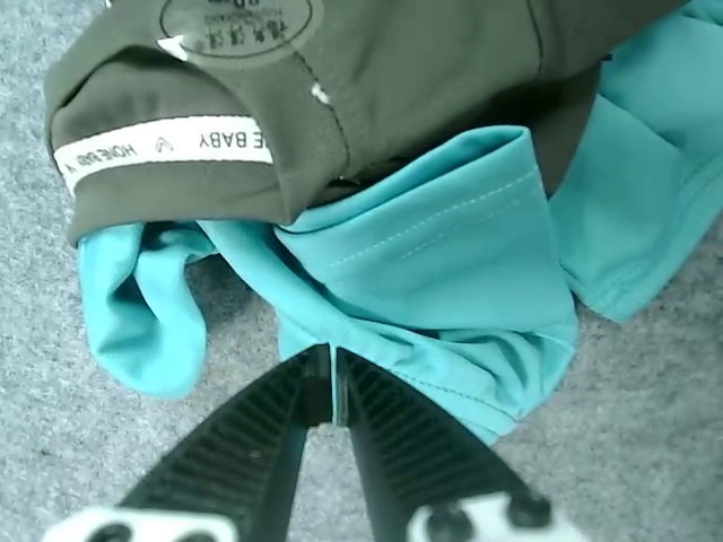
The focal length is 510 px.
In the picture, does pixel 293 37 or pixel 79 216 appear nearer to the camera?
pixel 293 37

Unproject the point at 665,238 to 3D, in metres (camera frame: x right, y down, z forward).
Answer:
(0.109, -0.012, 0.182)

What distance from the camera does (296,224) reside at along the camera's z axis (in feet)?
0.459

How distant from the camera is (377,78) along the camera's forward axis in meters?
0.121

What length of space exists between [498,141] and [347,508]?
0.186m

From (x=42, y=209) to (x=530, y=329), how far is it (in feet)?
0.654

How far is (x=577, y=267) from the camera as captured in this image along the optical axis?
183 mm

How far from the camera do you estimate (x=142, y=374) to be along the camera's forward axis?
17.1 centimetres

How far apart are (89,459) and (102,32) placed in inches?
7.91

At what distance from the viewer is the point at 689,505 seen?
22.1cm

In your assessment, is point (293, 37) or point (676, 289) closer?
point (293, 37)

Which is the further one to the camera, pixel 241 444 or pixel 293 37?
pixel 293 37

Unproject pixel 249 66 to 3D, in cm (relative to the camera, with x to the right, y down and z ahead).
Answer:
(-2.5, -4.6, 11.4)

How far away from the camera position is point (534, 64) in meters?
0.131

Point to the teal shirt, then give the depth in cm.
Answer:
(452, 283), 14.8 cm

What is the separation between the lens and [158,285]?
0.157m

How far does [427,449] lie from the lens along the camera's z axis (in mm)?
94

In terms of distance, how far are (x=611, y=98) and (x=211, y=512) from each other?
156 millimetres
